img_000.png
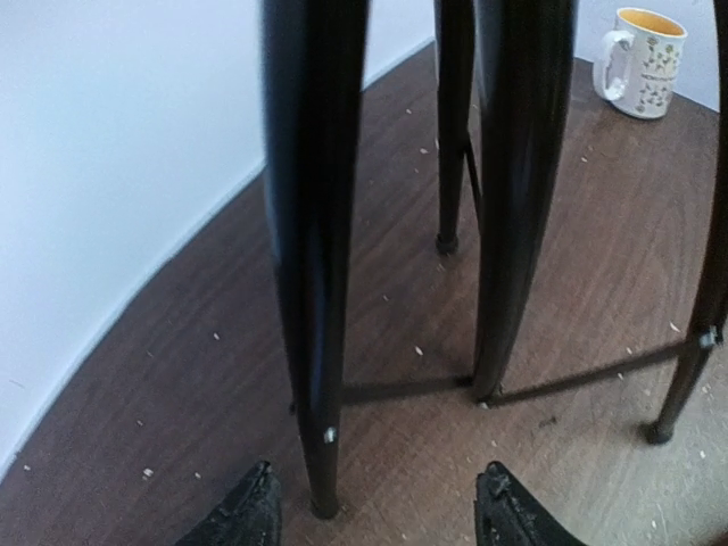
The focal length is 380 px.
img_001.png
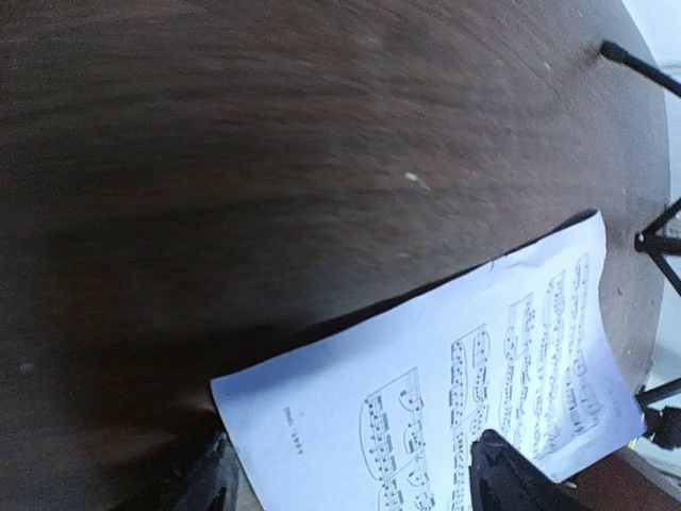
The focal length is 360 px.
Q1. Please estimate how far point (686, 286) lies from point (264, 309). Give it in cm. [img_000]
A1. Close to 36.8 cm.

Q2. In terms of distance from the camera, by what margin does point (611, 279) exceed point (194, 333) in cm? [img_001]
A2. Around 19.9 cm deeper.

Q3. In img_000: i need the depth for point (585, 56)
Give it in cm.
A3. 45.7 cm.

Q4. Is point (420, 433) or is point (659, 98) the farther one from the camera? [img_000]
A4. Looks like point (659, 98).

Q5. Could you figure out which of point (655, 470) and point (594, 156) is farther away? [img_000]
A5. Point (594, 156) is more distant.

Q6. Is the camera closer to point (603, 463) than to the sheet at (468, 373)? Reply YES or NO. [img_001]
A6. NO

